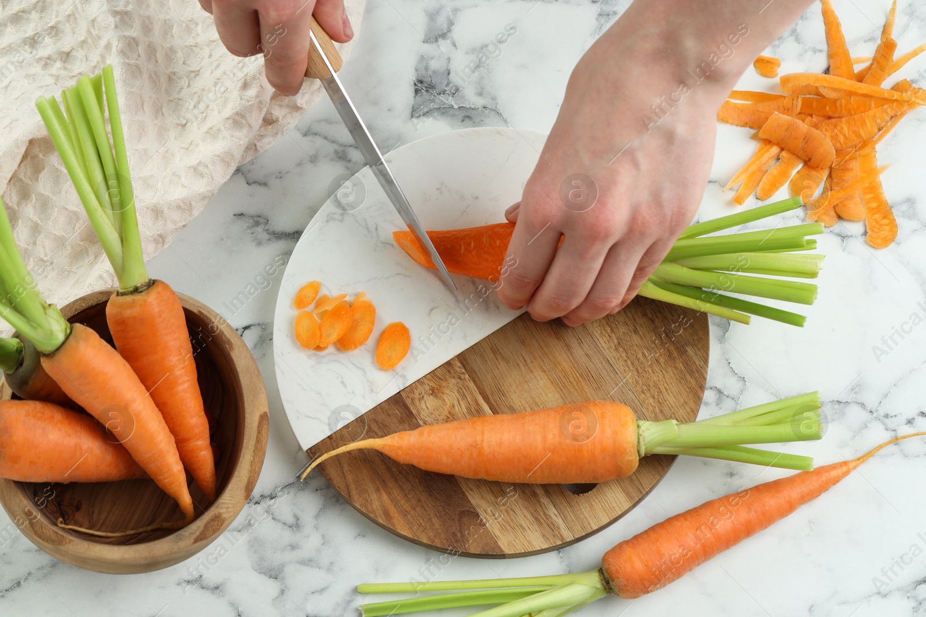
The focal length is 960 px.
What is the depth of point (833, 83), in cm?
65.0
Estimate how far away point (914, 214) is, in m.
0.653
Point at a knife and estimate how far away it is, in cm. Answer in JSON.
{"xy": [361, 136], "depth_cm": 54.7}
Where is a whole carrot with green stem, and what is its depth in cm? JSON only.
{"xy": [121, 243], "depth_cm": 48.4}
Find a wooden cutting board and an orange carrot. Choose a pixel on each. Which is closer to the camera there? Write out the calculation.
Wooden cutting board: pixel (514, 384), depth ≈ 58.9 cm
Orange carrot: pixel (166, 369), depth ≈ 50.4 cm
Compare the depths: 50.4 < 58.9
Closer to the camera: orange carrot
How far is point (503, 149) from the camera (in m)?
0.619
